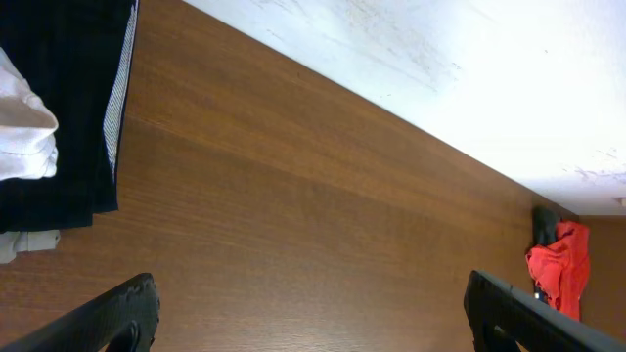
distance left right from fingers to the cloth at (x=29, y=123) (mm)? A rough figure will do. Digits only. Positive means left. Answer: 184
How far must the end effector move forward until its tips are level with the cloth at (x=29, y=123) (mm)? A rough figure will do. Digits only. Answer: 127
